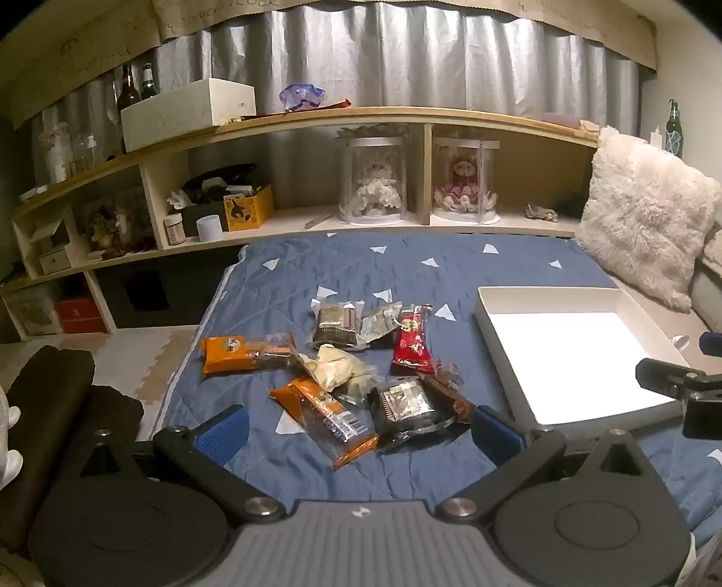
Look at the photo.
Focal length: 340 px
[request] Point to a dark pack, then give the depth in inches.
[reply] column 403, row 401, 14.3 inches
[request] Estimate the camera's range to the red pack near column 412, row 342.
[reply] 18.0 inches
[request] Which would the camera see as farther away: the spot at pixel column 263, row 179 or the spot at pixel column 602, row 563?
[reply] the spot at pixel column 263, row 179
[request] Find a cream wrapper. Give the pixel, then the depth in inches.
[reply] column 336, row 363, 15.8 inches
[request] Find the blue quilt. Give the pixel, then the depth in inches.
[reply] column 289, row 280, 24.0 inches
